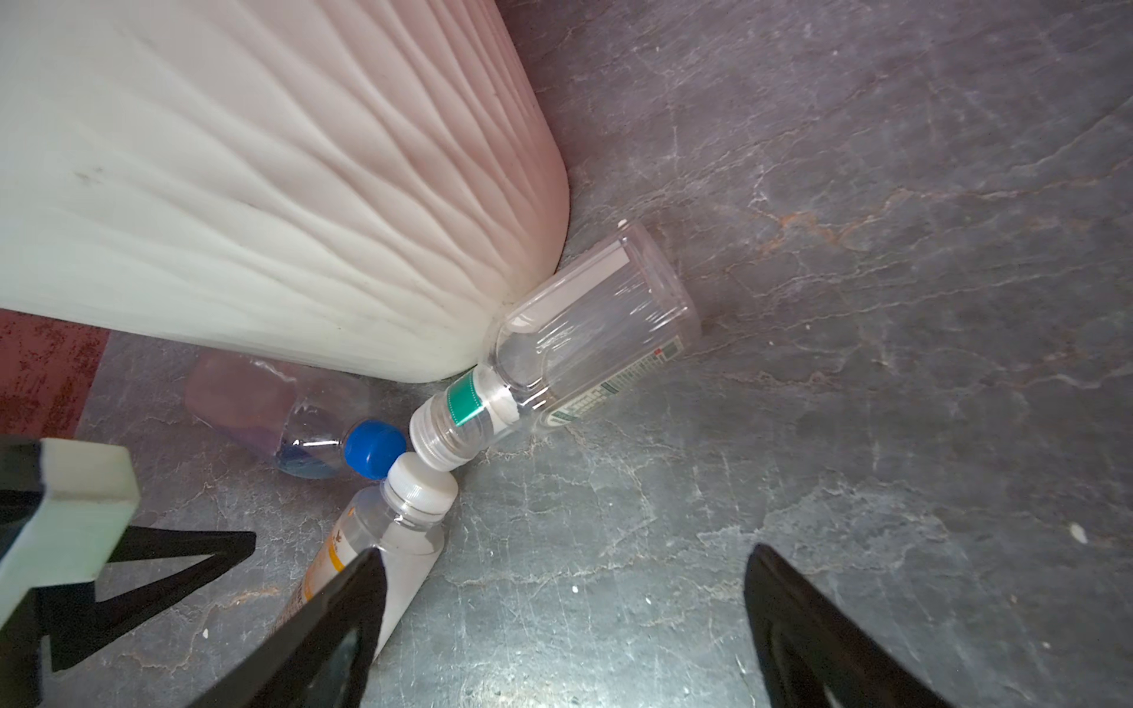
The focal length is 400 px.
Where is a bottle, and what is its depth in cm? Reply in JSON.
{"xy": [608, 320], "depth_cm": 18.4}
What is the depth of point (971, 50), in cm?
20.3
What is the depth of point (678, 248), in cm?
23.7
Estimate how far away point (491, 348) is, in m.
0.210
